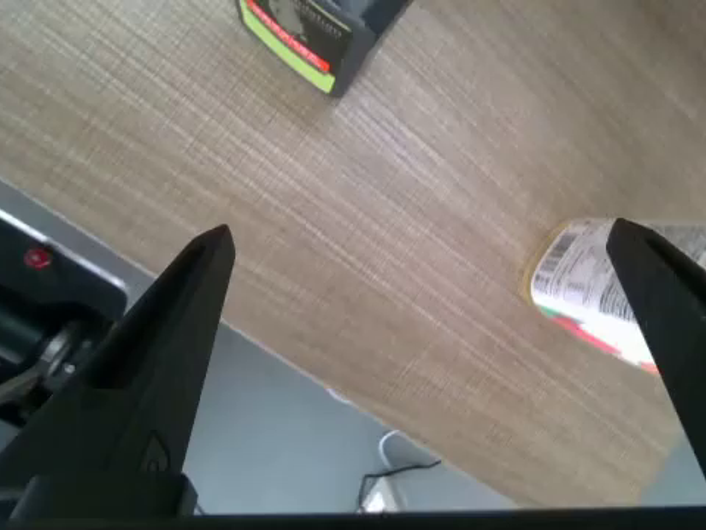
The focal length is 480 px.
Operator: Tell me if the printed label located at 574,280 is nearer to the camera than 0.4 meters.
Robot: Yes
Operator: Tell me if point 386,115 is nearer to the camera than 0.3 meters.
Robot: Yes
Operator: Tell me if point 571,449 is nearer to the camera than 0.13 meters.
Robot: No
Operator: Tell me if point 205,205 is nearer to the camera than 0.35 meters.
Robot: Yes
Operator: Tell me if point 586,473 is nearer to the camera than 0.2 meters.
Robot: No
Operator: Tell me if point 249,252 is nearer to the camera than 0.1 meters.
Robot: No
